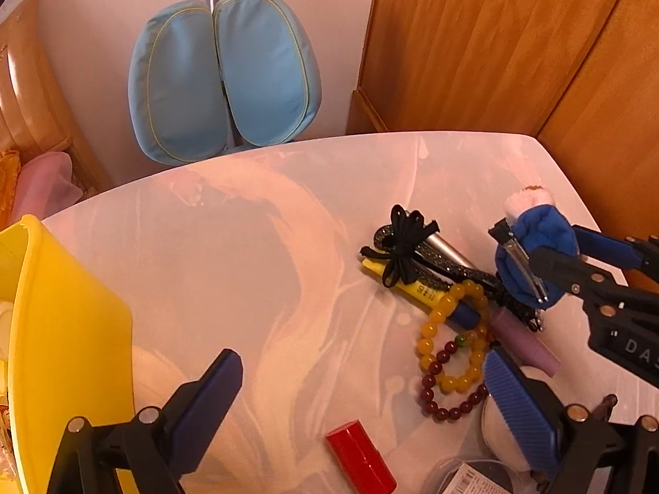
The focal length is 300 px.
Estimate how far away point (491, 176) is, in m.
0.32
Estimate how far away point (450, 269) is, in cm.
22.0
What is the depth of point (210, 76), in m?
0.48
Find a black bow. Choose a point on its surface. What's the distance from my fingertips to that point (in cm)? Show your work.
Where the fingertips would meet: at (362, 347), depth ≈ 13.1 cm
Black bow: at (410, 232), depth ≈ 21.4 cm
Ahead = object depth - fingertip depth = 21.4 - 13.1 = 8.3 cm
Right of the fingertips ≈ 3.5 cm
Down from the fingertips ≈ -6.1 cm
Distance = √(ahead² + right² + down²) = √(8.3² + 3.5² + (-6.1)²) = 10.9 cm
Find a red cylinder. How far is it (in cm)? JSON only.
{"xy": [366, 469], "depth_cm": 15.3}
